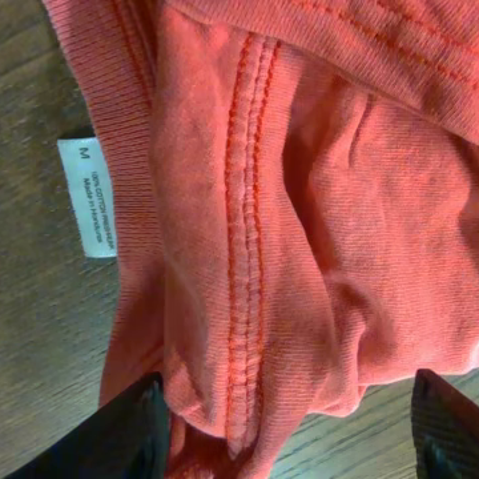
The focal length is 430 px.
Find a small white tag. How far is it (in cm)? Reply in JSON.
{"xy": [85, 168], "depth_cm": 11.3}
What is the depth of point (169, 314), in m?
0.099
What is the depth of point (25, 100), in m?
0.107
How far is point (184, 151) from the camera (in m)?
0.088
